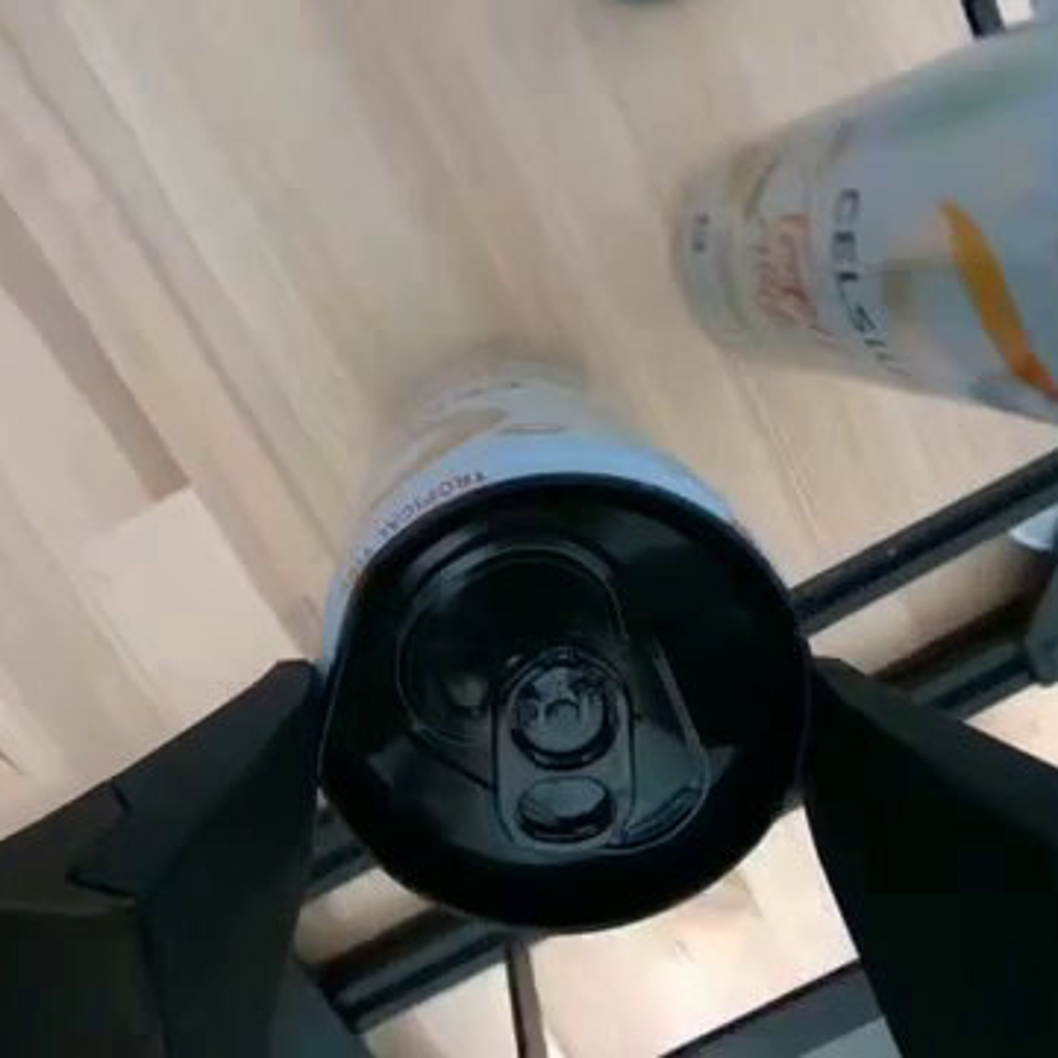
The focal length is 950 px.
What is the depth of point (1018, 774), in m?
0.07
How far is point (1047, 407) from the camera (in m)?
0.12
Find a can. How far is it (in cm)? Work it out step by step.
Pixel: (568, 650)
Opposite edges: (468, 913), (657, 451)
Apparent size = sqrt((657 - 468)^2 + (913 - 451)^2) = 499 px
Physical size: about 5.9 cm
Depth = focal length * physical size / apparent size = 950 * 5.9 / 499 = 11.2 cm
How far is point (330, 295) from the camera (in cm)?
24.0
